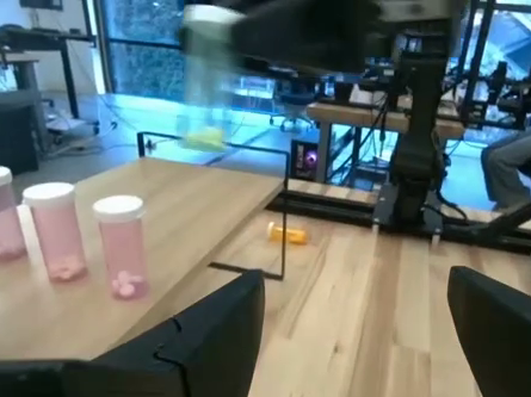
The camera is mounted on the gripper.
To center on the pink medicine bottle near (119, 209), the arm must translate left.
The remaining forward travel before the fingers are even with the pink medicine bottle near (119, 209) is 11.8 cm.
